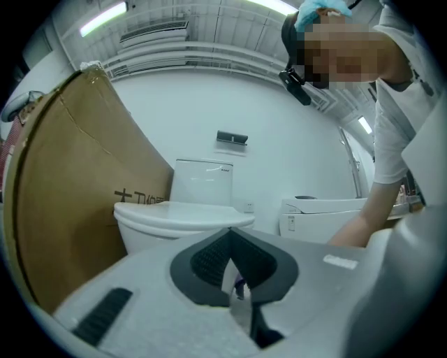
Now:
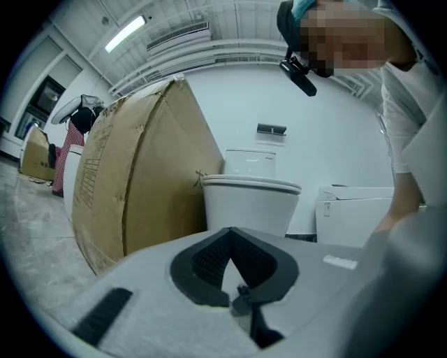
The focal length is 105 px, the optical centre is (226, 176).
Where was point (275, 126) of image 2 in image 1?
[236, 135]
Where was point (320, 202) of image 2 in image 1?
[284, 215]
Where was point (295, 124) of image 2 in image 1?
[256, 134]
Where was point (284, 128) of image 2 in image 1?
[245, 137]
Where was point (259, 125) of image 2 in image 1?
[219, 133]
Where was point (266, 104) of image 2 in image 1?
[229, 112]
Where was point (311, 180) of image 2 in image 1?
[272, 192]
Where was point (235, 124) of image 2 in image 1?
[194, 130]
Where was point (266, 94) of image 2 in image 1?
[231, 102]
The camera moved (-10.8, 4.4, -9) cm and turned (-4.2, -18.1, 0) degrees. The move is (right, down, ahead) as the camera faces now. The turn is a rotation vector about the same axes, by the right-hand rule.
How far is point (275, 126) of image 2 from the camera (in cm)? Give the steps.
In image 1: (236, 135)
Lens distortion: too large to triangulate
Depth ≈ 94.7 cm
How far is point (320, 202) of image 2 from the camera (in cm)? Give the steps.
In image 1: (284, 215)
Lens distortion: too large to triangulate
Depth ≈ 68.5 cm
